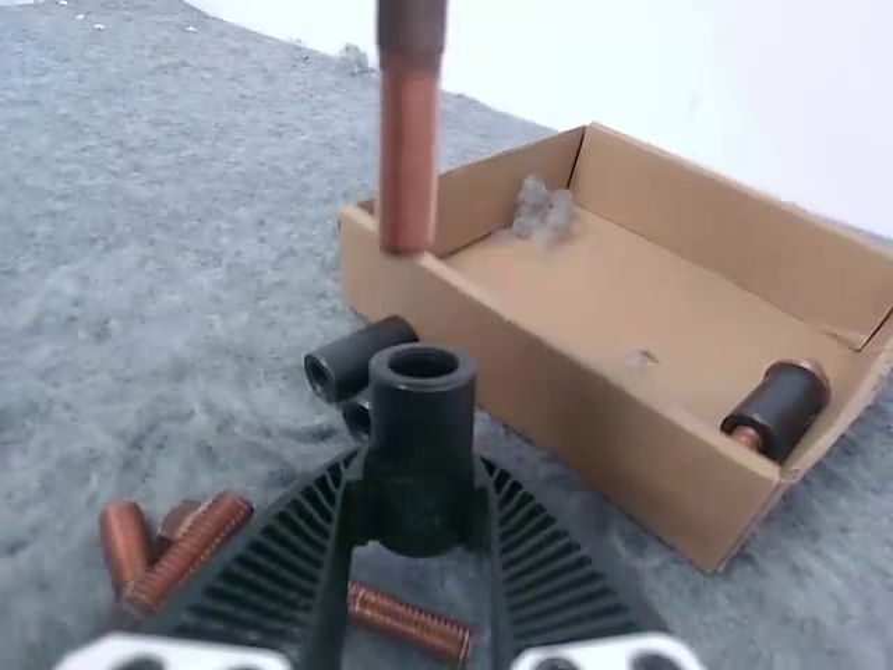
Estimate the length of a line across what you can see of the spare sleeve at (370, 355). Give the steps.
Physical span ≈ 3.8 cm
Edges: (311, 385), (415, 333)
Apparent span = √((415 - 311)² + (385 - 333)²) = 116 px
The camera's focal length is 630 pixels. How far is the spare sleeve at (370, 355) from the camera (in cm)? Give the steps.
Depth = focal length × physical span / apparent span = 630 × 3.8 / 116 = 20.6 cm
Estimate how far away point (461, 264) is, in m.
0.267
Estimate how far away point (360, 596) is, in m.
0.148
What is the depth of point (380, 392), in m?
0.115
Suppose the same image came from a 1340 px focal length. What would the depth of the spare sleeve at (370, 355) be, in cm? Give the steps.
Depth = focal length × physical span / apparent span = 1340 × 3.8 / 116 = 43.9 cm
